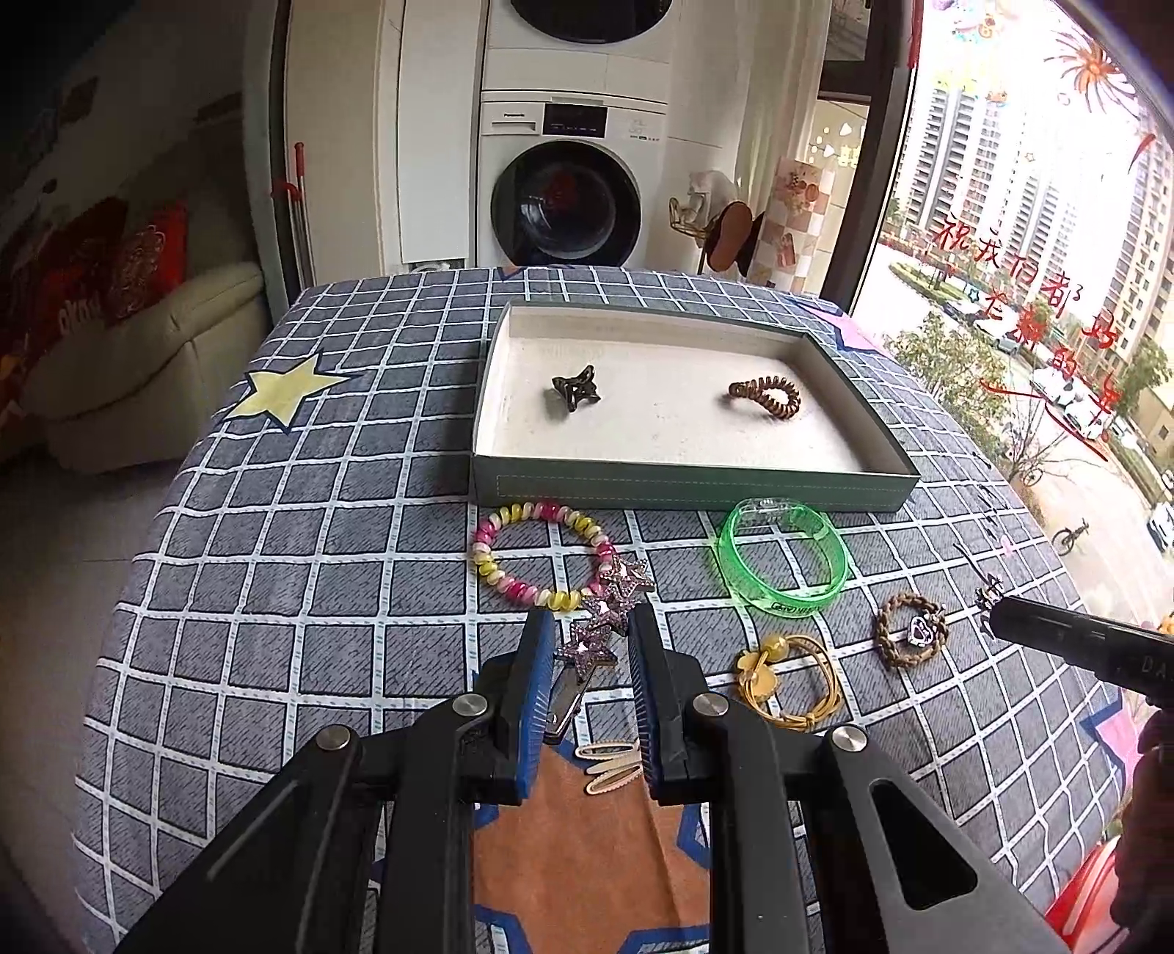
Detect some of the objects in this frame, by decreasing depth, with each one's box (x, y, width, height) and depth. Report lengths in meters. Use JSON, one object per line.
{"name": "white washing machine", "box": [475, 92, 192, 176], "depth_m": 1.113}
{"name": "brown braided hair tie", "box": [729, 376, 72, 44], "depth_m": 0.324}
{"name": "white shallow box", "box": [473, 302, 446, 210], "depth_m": 0.313}
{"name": "black hair claw clip", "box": [552, 365, 48, 47], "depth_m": 0.307}
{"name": "colorful beaded bracelet", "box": [471, 501, 145, 110], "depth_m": 0.214}
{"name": "green plastic bracelet", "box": [717, 498, 130, 120], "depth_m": 0.202}
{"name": "brown braided hair tie", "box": [874, 592, 75, 77], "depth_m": 0.201}
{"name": "beige hair clip", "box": [575, 741, 68, 54], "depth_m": 0.157}

